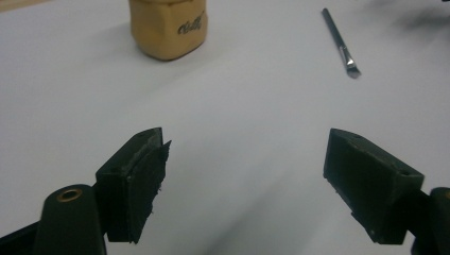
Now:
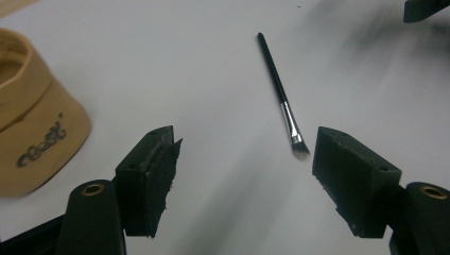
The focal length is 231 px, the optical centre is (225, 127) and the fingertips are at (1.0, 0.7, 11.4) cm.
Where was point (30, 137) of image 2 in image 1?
[190, 15]
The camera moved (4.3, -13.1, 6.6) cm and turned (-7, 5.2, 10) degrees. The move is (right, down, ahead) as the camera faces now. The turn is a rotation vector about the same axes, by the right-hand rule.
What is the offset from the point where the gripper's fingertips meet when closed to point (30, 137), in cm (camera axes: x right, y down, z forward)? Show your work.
Same point in image 1: (190, 15)
Lens distortion: small
Corrected for the turn = (190, 15) rotated by (7, -5.2, -10) degrees = (142, -15)
Shift in y = -15 - 137 = -152 px
Pixels from centre = -15 - 127 = -142 px
Depth = (focal length × move down - pixels from centre × move ahead) / shift = (231 × (-13.1) - (-142) × 6.6) / (-152) = (-3026.1 - (-937.2)) / (-152) = -2088.9 / (-152) = 13.7 cm
Right of the camera = (x - centre x) × depth / focal length = (30 - 225) × 13.7 / 231 = -11.6 cm
Down from the camera = (y - centre y) × depth / focal length = (137 - 127) × 13.7 / 231 = 0.6 cm
From the fingertips = (right, down, depth) - fingertips = (-11.6, 0.6, 13.7) - (1.0, 0.7, 11.4) = (-12.6, -0.1, 2.3) cm
Would closing now pinch that exact spot? no
